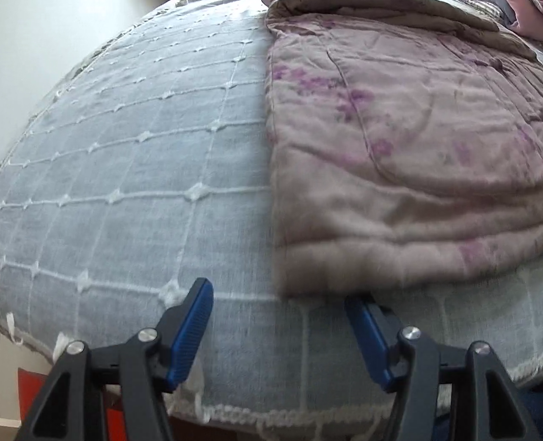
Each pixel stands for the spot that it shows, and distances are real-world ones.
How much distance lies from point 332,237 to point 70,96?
20.18 inches

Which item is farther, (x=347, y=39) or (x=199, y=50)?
(x=199, y=50)

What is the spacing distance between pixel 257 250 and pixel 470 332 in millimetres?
122

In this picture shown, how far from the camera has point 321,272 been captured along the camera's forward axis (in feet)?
0.324

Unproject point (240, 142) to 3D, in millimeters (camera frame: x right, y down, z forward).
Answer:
(-23, -58, 188)

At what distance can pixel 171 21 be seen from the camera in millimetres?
527

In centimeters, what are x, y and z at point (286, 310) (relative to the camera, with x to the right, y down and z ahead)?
(0.7, 4.3, 12.0)

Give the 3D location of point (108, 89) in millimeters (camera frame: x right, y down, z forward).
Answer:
(-249, -198, 304)

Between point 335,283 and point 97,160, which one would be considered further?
point 97,160

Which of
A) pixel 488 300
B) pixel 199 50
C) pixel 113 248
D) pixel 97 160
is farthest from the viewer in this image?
pixel 199 50

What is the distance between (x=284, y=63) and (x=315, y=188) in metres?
0.154

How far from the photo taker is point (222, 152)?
18.5 centimetres

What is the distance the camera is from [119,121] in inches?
9.64

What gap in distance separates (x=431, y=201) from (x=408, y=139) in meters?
0.043

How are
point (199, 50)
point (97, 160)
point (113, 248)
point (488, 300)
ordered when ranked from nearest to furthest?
point (488, 300) < point (113, 248) < point (97, 160) < point (199, 50)

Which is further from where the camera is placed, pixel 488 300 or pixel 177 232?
pixel 177 232

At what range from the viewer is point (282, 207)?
0.378 feet

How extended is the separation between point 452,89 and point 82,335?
0.334 m

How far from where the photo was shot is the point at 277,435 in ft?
0.294

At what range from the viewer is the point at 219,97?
232mm

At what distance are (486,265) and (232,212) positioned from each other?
143mm

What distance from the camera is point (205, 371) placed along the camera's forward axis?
10.7 centimetres

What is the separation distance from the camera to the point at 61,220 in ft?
0.569
